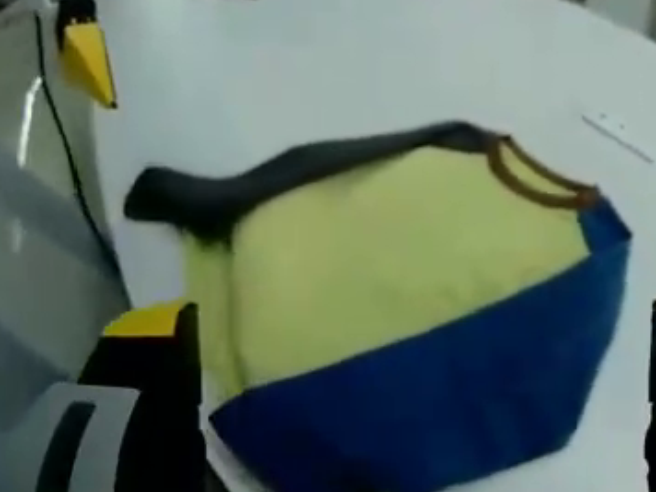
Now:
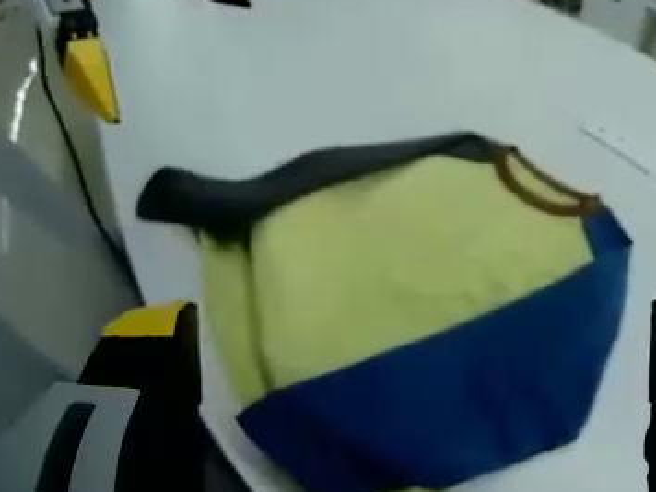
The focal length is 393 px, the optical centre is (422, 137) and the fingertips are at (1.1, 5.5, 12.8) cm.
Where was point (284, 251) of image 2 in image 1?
[266, 248]
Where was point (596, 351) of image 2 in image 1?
[589, 351]
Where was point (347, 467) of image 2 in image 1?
[319, 470]
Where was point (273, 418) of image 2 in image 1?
[246, 419]
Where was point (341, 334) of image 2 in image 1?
[321, 333]
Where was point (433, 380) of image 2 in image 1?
[413, 382]
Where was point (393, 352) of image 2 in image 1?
[375, 352]
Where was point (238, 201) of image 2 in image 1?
[223, 198]
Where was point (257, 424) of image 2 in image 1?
[228, 425]
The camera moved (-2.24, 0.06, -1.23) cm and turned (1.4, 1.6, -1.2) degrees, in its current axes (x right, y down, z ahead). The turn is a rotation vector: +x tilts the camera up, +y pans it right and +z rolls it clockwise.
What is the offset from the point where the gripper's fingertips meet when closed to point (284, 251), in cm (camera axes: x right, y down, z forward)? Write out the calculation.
Same point in image 1: (266, 248)
Lens distortion: too large to triangulate
Depth by eye ≈ 28.7 cm
Right of the camera ≈ -10.8 cm
Down from the camera ≈ 9.0 cm
From the fingertips = (right, down, depth) − fingertips = (-10.8, 9.0, 28.7) − (1.1, 5.5, 12.8) = (-11.9, 3.5, 15.9) cm
Between the fingers? no
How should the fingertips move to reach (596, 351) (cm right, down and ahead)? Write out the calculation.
Same point in image 1: (589, 351)
Lens distortion: too large to triangulate
Depth by eye ≈ 25.2 cm
Right of the camera ≈ 13.6 cm
Down from the camera ≈ 16.8 cm
From the fingertips = (right, down, depth) − fingertips = (13.6, 16.8, 25.2) − (1.1, 5.5, 12.8) = (12.5, 11.3, 12.4) cm
Between the fingers? no
